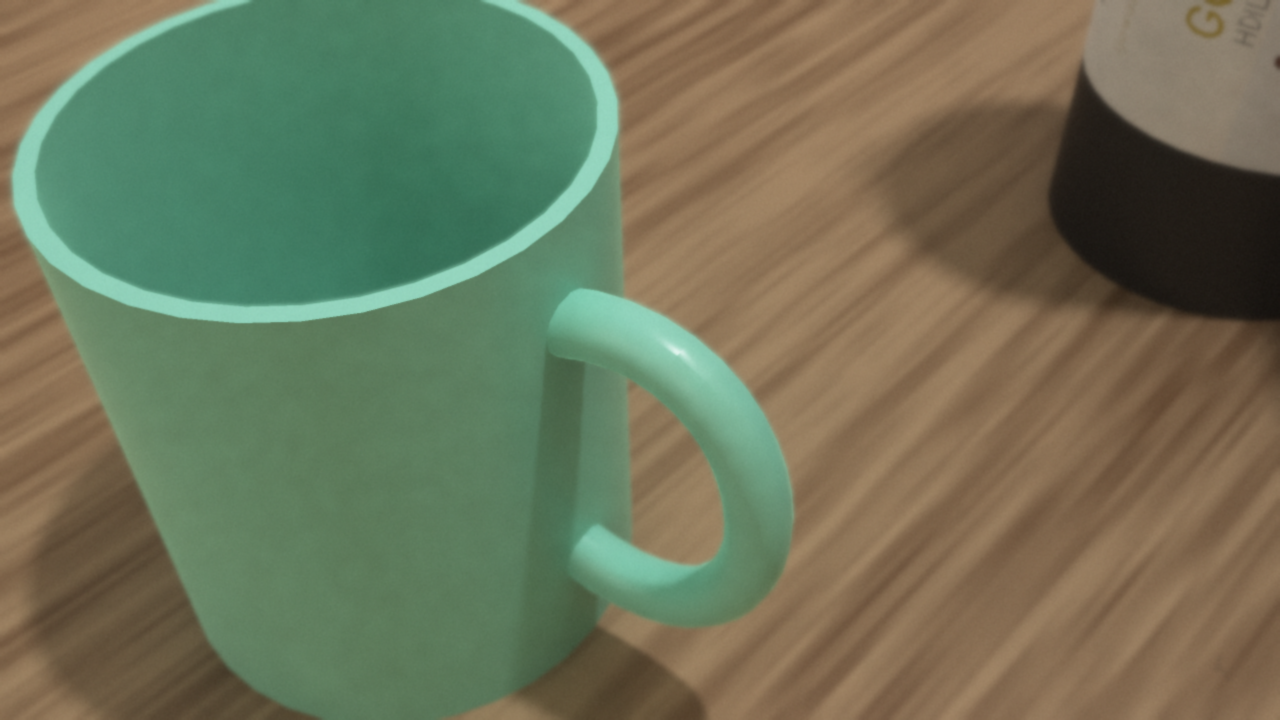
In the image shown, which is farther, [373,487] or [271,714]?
[271,714]

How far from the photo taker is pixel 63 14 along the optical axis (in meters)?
0.395

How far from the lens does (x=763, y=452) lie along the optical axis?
171 mm

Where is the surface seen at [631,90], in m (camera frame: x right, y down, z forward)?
(-0.002, -0.075, 0.360)

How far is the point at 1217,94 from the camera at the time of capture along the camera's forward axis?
0.840 feet

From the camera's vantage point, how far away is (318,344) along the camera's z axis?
0.158m

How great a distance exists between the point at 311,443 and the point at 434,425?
16 mm

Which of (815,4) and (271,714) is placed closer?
(271,714)

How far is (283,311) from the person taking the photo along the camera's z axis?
0.156m

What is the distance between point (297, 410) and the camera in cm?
16.5

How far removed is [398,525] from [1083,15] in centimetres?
29.0

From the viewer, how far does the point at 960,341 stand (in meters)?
0.286

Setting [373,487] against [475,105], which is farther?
[475,105]

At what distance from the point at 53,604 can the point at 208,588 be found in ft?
0.174

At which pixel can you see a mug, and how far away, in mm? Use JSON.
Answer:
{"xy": [401, 417], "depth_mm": 170}

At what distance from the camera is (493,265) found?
161mm

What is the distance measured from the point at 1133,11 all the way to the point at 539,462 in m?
0.163

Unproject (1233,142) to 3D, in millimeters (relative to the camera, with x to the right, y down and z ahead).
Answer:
(120, -44, 260)
